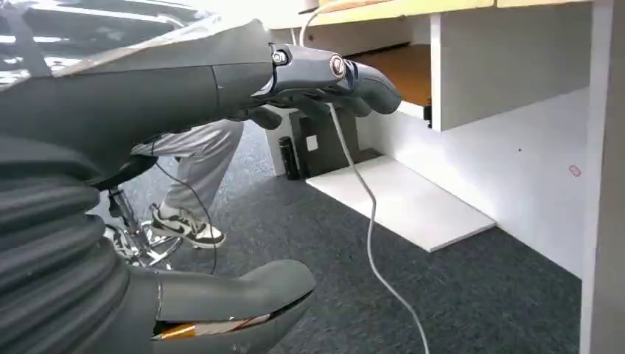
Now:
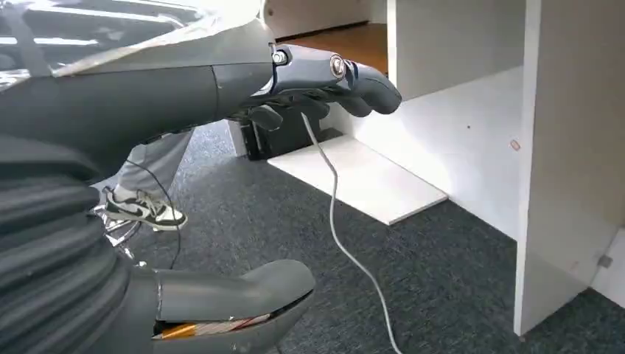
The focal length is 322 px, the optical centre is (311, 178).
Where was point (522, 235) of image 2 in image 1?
[589, 273]
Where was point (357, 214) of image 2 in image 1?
[396, 239]
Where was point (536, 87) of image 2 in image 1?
[605, 110]
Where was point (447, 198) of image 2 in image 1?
[495, 225]
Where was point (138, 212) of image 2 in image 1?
[180, 229]
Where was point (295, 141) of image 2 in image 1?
[334, 161]
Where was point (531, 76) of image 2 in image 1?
[598, 98]
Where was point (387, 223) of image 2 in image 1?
[428, 249]
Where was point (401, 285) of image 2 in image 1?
[443, 320]
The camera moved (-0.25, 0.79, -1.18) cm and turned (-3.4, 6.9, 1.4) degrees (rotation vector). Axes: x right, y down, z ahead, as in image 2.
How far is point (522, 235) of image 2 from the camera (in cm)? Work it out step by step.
Same point in image 1: (589, 273)
Lens distortion: small
With the camera's turn undone = (589, 273) rotated by (3.4, -6.9, -1.4) degrees = (526, 240)
Disparity in y = 240 - 235 = 5 px, too small to triangulate
Estimated depth ~ 48.4 cm
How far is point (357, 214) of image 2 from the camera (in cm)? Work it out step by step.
Same point in image 1: (396, 239)
Lens distortion: small
With the camera's turn undone = (396, 239) rotated by (3.4, -6.9, -1.4) degrees = (356, 217)
Disparity in y = 217 - 214 = 3 px, too small to triangulate
Estimated depth ~ 109.4 cm
